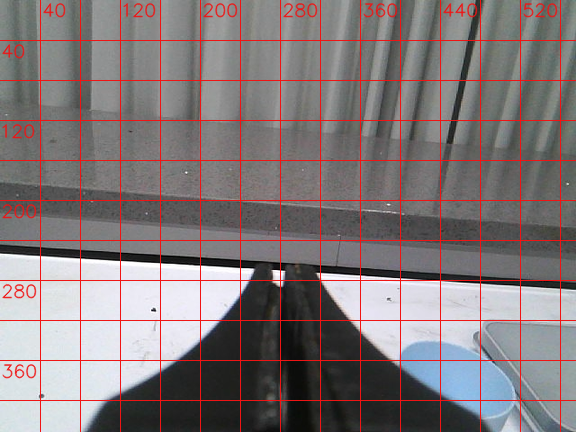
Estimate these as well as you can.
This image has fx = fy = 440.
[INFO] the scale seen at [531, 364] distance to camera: 39.5 cm.
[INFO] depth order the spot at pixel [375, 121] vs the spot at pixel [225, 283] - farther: The spot at pixel [375, 121].
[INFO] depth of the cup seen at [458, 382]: 33.5 cm.
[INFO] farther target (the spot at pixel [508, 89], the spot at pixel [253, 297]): The spot at pixel [508, 89].
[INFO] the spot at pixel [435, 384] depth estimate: 34.2 cm.
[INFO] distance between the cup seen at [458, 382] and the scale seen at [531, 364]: 10.7 cm.
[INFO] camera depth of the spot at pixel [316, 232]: 58.5 cm.
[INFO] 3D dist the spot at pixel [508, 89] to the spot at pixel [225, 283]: 94.7 cm.
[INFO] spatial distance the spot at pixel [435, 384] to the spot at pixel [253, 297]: 29.5 cm.
